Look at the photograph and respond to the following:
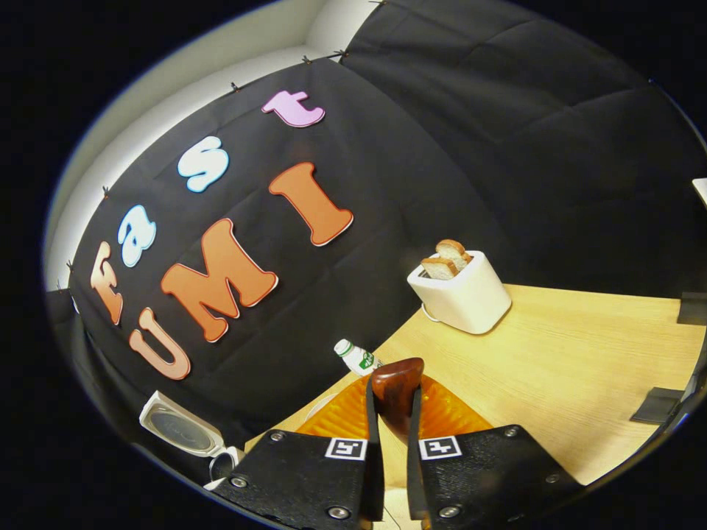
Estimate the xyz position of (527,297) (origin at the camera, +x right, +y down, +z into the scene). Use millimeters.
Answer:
(353, 74, 379)

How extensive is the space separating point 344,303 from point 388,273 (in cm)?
18.1

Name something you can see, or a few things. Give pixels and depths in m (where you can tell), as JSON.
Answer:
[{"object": "counter", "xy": [579, 376]}, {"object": "toaster", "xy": [462, 294], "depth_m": 0.357}, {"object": "wooden spoon", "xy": [396, 391], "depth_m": 0.096}, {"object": "small bottle", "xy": [358, 358], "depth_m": 0.410}]

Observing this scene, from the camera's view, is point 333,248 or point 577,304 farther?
point 333,248

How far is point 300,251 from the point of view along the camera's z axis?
2.312ft

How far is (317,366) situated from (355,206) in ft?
2.02

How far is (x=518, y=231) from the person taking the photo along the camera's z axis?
2.238 feet

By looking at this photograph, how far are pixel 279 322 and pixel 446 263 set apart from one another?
55.0cm

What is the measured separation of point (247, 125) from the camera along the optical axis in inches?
25.47

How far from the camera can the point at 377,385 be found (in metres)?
0.10

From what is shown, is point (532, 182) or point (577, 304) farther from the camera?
point (532, 182)

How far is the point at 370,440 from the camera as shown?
0.206ft

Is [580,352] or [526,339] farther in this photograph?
[526,339]

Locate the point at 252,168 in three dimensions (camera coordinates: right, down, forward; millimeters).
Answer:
(-343, -354, 663)

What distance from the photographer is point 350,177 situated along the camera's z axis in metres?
0.72

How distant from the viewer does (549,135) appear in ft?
1.22

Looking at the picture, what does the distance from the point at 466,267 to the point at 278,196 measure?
59.2 centimetres

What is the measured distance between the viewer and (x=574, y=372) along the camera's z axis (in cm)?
17.6
